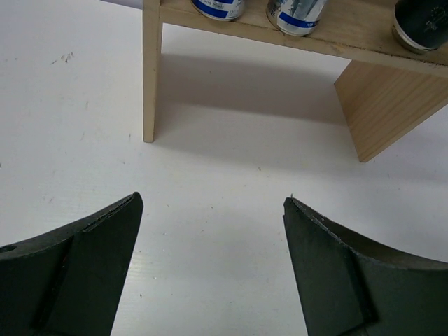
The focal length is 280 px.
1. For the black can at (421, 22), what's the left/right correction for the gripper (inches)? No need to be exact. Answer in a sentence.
Laterally, the black can at (421, 22) lies away from the gripper tips by 8 in to the right.
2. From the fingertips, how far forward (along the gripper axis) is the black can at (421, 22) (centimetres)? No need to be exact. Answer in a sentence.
The remaining forward travel before the fingers are even with the black can at (421, 22) is 20 cm.
